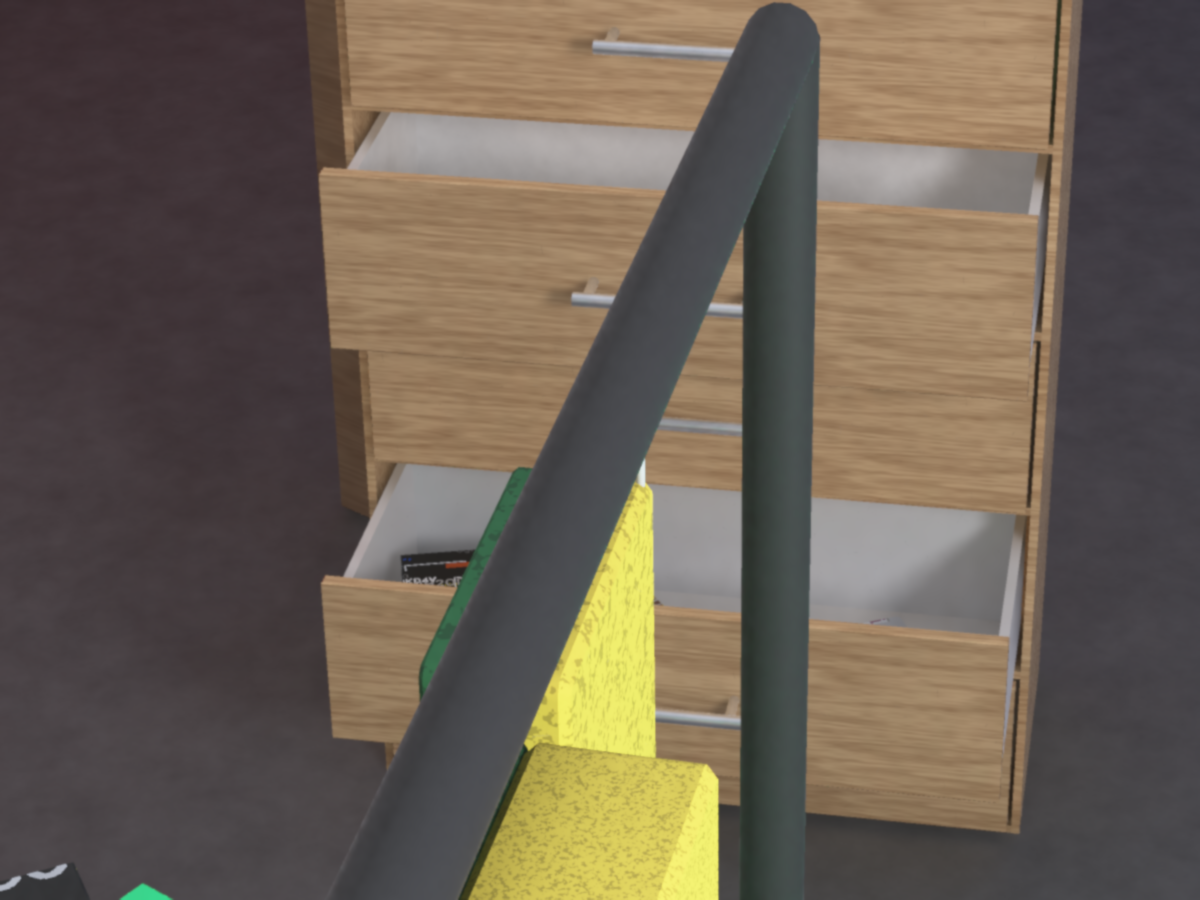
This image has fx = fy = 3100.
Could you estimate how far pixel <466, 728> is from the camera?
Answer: approximately 0.47 meters
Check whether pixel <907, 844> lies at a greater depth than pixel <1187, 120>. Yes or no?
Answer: no
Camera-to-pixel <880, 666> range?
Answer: approximately 2.36 meters
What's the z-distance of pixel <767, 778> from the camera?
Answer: approximately 0.82 meters
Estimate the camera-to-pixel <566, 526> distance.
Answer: approximately 0.52 meters
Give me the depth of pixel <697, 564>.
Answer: approximately 2.65 meters
